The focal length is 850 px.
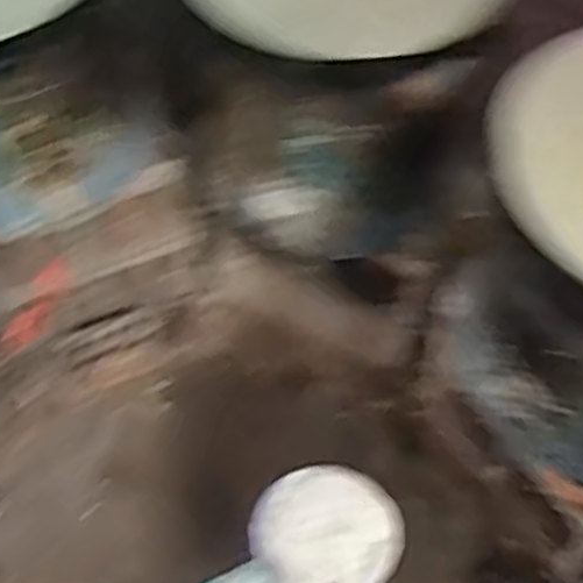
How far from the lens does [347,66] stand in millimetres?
916

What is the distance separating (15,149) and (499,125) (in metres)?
0.643

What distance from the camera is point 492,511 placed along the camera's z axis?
1.583m

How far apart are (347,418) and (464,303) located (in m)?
0.324

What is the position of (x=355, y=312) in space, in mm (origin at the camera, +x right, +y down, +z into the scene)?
(110, 32, 1505)

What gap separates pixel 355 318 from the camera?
59.56 inches

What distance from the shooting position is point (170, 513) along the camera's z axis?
158.0 centimetres

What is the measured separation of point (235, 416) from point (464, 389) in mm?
418

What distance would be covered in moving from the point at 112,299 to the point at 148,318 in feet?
0.271

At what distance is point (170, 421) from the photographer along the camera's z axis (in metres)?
1.617

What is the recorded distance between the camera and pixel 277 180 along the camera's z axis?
1.142m

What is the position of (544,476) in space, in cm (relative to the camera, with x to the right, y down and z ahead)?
(36.6, 26.2, 130.1)

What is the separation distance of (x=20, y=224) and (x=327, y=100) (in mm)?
561

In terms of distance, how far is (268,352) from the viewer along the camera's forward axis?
63.68 inches

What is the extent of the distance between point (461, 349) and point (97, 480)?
0.694m

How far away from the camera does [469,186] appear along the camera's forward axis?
127.2cm

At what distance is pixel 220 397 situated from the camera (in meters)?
1.616

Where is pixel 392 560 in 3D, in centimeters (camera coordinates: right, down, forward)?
(6.9, 18.2, 62.4)
